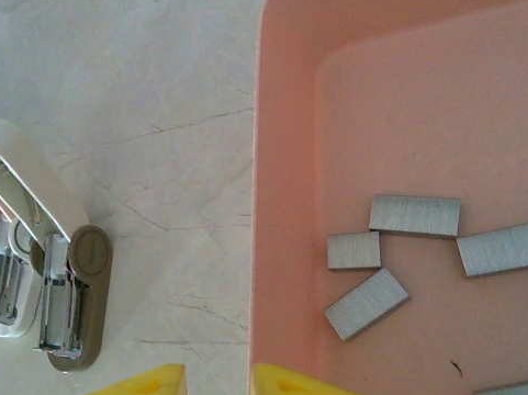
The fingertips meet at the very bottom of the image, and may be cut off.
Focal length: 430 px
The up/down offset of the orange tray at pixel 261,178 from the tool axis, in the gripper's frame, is 28 millimetres up.
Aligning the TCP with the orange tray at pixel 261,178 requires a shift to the right.
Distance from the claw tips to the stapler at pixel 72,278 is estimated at 115 millimetres.
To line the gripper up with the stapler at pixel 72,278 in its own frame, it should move 62 millimetres left and 33 millimetres down.
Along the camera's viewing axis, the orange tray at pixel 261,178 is 130 millimetres out.
